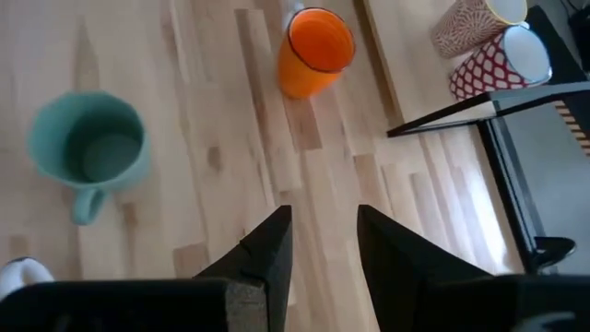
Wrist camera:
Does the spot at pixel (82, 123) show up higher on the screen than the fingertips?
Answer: Yes.
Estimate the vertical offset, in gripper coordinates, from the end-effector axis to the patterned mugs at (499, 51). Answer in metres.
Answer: 0.062 metres up.
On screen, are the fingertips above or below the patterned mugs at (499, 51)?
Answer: Below.
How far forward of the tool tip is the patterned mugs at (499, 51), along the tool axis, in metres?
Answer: Approx. 0.328 metres.
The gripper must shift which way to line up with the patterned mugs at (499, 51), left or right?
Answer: Right.
